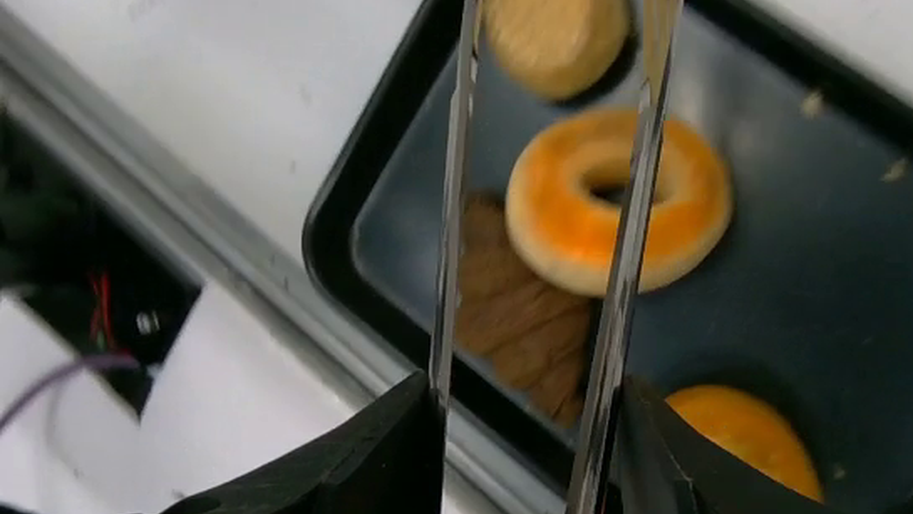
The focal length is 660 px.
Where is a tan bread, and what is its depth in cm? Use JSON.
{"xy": [557, 10], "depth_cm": 28.3}
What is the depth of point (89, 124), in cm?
42.1
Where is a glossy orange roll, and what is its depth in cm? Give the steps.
Position in the image: (727, 416)
Edges: (685, 389), (814, 470)
Span in pixels = sqrt((814 - 685)**2 + (470 - 389)**2) = 152 px
Physical span ~ 6.8 cm
Depth = focal length * physical span / span in pixels = 660 * 6.8 / 152 = 29.5 cm
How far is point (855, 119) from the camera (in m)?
0.29
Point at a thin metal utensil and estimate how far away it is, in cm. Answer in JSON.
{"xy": [429, 493], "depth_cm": 13.5}
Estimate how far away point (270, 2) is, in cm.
36.7
